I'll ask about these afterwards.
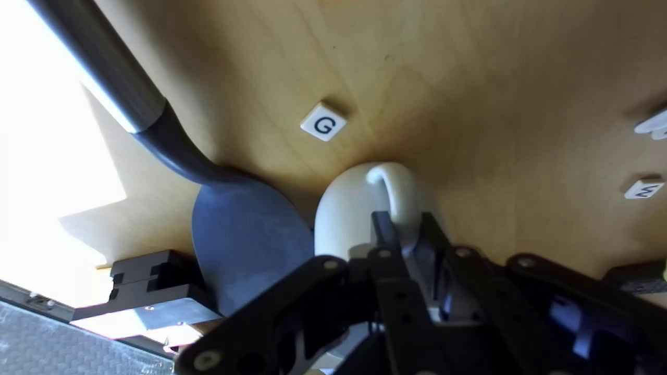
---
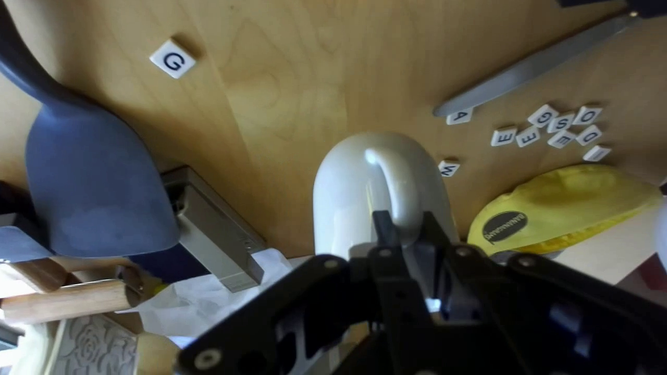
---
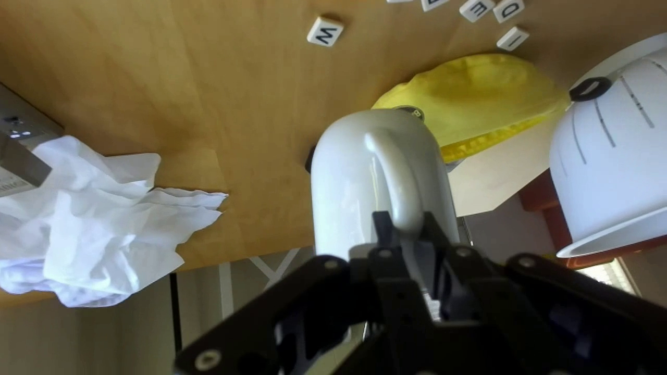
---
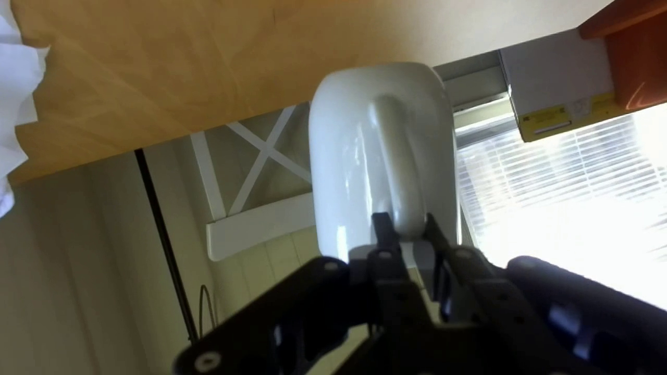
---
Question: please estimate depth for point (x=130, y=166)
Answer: 1.072 meters

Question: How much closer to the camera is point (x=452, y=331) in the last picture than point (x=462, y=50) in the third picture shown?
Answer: 0.204 meters

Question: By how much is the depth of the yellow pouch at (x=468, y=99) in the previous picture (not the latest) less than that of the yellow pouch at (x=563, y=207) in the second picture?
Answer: 0.070 meters

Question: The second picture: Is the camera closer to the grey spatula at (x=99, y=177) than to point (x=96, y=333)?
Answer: yep

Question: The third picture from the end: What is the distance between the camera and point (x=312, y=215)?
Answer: 0.375 meters

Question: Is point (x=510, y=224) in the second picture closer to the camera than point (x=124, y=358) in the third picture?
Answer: yep

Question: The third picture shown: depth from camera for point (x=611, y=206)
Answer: 0.323 meters

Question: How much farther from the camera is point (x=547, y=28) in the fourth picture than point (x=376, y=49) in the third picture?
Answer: 0.180 meters

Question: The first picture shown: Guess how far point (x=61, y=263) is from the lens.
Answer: 0.309 meters

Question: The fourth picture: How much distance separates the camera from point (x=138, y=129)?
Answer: 0.382 meters

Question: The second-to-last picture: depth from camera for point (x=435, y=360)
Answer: 0.074 meters

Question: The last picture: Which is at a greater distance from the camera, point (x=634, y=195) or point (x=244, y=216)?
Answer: point (x=634, y=195)

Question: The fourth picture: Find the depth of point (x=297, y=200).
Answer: 1.013 meters

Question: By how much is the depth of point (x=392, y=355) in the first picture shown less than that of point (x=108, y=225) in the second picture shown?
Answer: 0.189 meters

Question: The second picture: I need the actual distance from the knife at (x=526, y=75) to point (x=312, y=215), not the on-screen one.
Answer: 0.218 meters

